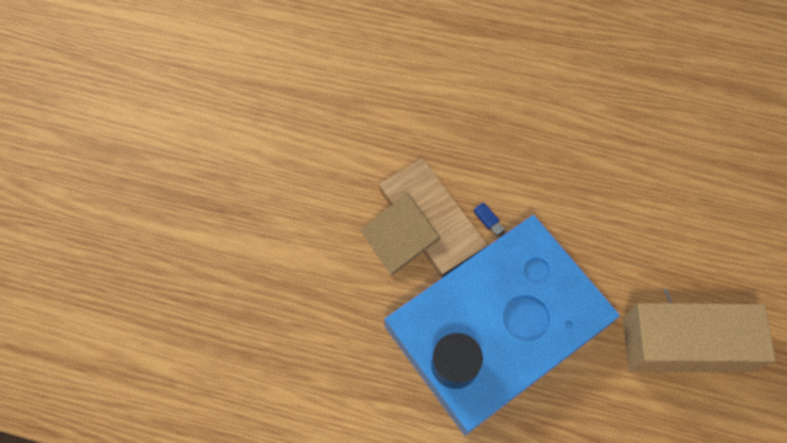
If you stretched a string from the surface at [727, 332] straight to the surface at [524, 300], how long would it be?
Around 21.6 cm
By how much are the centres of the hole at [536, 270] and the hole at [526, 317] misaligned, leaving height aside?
Around 5.7 cm
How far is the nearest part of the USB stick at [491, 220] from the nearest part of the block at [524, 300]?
Around 1.2 cm
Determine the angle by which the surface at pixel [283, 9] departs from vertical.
Around 90°
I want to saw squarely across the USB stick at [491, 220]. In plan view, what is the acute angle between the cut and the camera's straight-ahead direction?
Around 53°
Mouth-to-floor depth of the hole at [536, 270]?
Around 0.5 cm
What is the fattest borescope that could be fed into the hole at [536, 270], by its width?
Around 3.0 cm
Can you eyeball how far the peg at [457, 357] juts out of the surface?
Around 3.6 cm
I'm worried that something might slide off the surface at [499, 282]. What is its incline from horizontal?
Around 0°
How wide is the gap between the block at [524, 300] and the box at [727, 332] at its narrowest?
Around 1.4 cm
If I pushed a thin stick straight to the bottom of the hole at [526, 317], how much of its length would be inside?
Around 0.8 cm
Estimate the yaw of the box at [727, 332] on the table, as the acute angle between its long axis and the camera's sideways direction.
Around 0°
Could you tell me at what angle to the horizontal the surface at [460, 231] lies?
Around 0°
